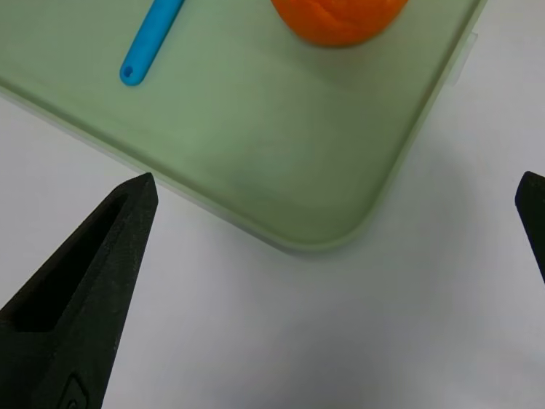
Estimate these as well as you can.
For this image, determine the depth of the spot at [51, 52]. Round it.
29 cm
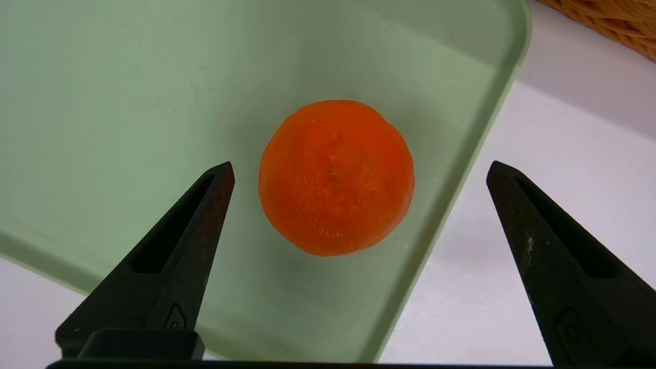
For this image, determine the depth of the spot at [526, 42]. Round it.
19 cm
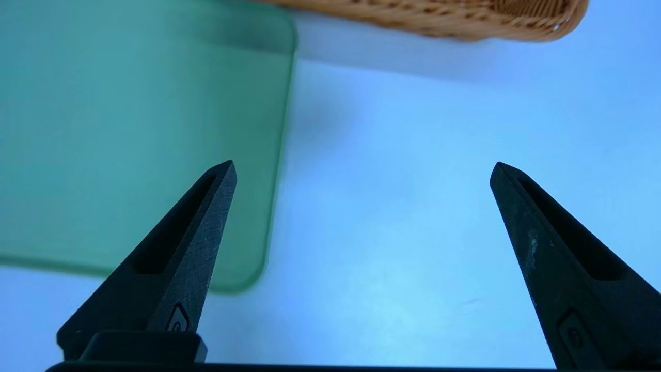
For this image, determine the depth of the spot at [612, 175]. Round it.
33 cm
